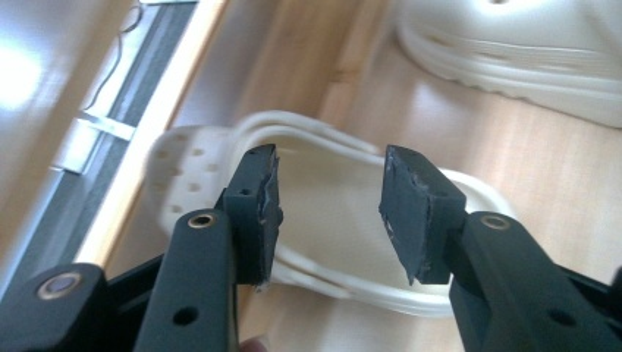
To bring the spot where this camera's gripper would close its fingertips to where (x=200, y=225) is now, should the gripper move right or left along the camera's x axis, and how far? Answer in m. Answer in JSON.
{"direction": "left", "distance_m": 0.031}

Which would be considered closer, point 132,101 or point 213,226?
point 213,226

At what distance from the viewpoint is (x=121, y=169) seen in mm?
382

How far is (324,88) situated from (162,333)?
0.263 meters

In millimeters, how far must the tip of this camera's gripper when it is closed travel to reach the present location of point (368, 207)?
121

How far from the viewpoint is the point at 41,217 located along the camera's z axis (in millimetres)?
1446

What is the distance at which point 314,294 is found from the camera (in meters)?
0.241

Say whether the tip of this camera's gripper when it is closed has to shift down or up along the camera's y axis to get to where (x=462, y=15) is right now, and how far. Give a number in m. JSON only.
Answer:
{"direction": "up", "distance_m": 0.093}

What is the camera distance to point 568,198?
192mm

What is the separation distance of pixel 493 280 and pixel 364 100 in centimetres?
22.8

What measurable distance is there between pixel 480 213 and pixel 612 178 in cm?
17.4

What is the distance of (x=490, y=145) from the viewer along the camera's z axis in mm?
219

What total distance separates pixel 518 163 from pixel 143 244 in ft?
1.123

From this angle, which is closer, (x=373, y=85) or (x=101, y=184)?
(x=373, y=85)

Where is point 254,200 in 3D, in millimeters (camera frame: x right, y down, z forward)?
(-14, 6, 80)

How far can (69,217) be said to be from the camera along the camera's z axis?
137.8 centimetres

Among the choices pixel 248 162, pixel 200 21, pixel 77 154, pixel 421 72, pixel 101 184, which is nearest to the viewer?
pixel 248 162

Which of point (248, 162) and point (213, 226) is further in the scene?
point (248, 162)

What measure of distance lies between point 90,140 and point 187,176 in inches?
62.36

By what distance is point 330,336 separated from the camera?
228mm

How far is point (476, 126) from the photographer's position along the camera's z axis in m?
0.227

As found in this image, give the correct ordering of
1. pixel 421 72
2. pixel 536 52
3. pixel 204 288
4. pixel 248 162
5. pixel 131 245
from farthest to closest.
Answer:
1. pixel 131 245
2. pixel 421 72
3. pixel 536 52
4. pixel 248 162
5. pixel 204 288

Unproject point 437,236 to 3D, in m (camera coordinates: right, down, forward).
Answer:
(0.032, 0.015, 0.081)

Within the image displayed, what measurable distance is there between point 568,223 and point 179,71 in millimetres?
402

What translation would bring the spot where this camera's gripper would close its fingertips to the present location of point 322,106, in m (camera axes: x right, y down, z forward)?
(0.005, -0.057, 0.172)

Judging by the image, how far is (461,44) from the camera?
207 mm

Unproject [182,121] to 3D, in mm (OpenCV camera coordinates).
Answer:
(-145, -62, 358)
